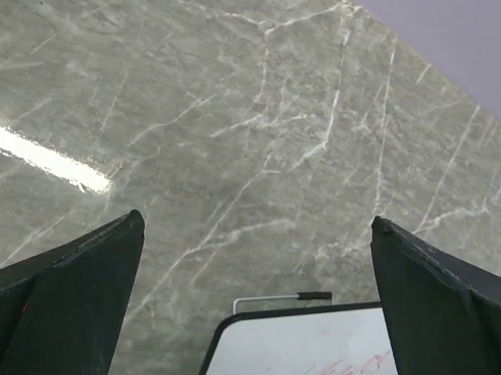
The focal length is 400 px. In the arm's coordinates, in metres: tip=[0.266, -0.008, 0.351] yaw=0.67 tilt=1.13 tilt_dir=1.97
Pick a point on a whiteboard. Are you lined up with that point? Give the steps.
Whiteboard: pixel (310, 361)
Spot straight below the gripper: (116, 237)
Error right in the picture ≈ 0.191 m
Error up in the picture ≈ -0.128 m
Picture right, in the arm's axes = (cos(yaw), sin(yaw)) = (cos(0.67), sin(0.67)) = (0.784, 0.621)
Picture up, in the arm's axes = (-sin(yaw), cos(yaw)) = (-0.621, 0.784)
Move = error right × picture right + error up × picture up = 0.191 × (0.784, 0.621) + (-0.128) × (-0.621, 0.784) = (0.229, 0.018) m
Target = tip + move = (0.266, -0.008) + (0.229, 0.018) = (0.495, 0.010) m
Distance to move = √(0.229² + 0.018²) = 0.230 m
Lined up (within 0.02 m)? 0.230 ≥ 0.02, so no
